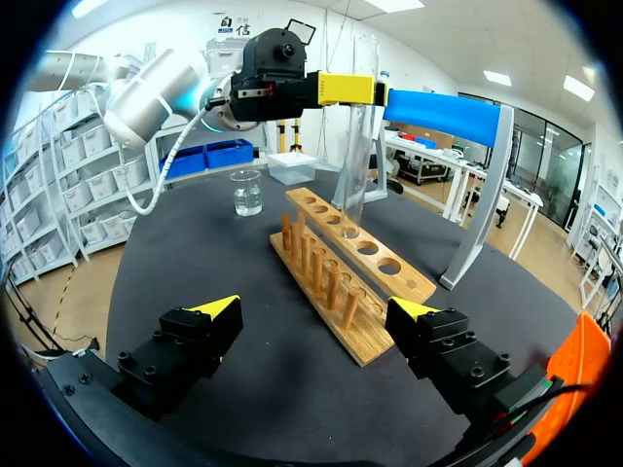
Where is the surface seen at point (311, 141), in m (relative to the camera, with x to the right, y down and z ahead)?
(-0.059, -1.107, 2.507)

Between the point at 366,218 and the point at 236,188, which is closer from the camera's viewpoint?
the point at 236,188

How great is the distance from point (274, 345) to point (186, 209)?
0.41 metres

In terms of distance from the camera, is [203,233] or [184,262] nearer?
[184,262]

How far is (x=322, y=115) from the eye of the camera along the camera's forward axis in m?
2.39

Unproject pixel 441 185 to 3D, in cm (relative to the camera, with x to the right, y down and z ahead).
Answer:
(225.5, -74.5, 313.6)

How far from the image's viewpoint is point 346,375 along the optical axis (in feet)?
0.52

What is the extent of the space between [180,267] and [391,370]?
32.3cm

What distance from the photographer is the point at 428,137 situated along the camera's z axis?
253.7 cm

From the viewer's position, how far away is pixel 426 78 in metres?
2.97

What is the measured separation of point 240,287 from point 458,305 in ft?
0.99

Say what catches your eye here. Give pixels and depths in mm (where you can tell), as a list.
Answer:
- beaker [245,194]
- tube [357,135]: 158 mm
- rack [344,276]

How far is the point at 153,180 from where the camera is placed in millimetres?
1313

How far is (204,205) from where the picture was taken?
1.506 feet

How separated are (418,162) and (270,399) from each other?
3407 mm

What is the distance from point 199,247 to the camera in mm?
319

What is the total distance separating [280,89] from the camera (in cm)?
15.4

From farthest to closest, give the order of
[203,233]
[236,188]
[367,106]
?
[236,188]
[203,233]
[367,106]
